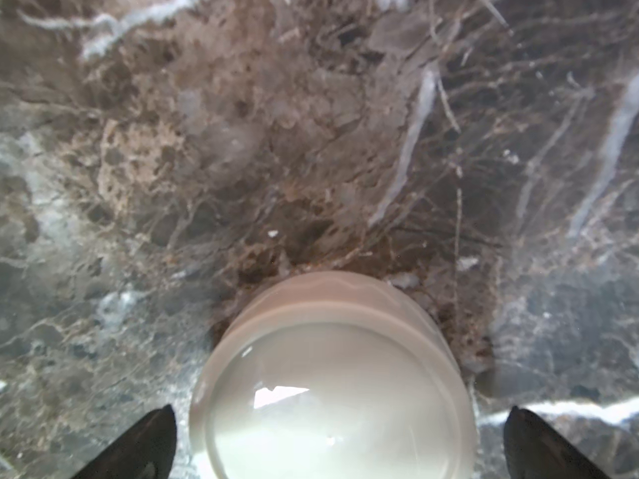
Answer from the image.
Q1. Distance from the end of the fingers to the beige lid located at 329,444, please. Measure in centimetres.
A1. About 0.6cm.

